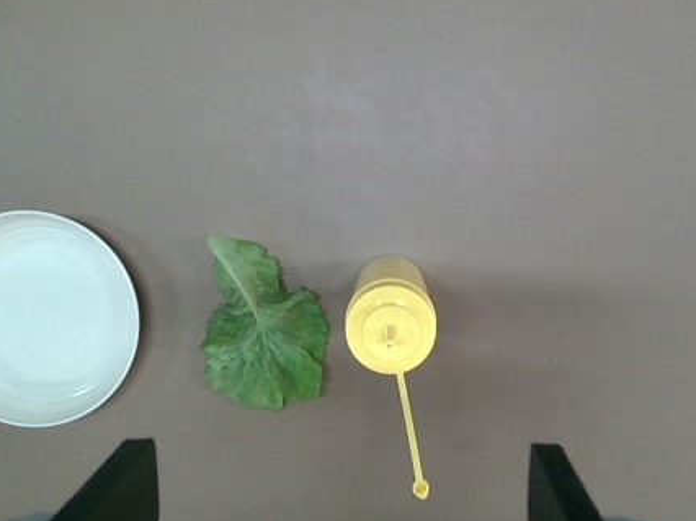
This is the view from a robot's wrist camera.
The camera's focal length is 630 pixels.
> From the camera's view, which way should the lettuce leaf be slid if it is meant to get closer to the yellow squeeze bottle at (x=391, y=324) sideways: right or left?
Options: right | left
right
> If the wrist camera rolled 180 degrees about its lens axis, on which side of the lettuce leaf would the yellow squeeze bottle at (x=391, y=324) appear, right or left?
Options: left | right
left
